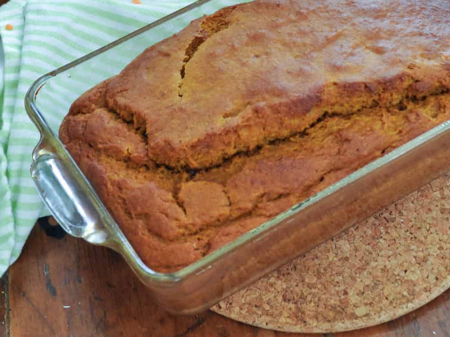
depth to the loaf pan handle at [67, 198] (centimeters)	67
